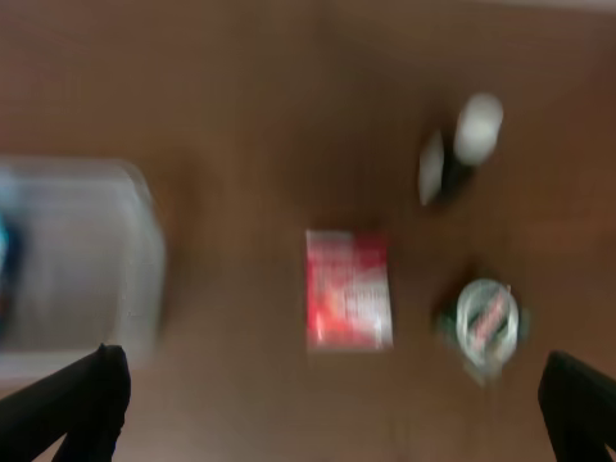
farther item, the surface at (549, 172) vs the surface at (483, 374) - the surface at (549, 172)
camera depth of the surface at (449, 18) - 47.7 centimetres
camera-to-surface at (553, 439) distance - 8.6 centimetres
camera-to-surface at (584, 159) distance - 43.2 centimetres
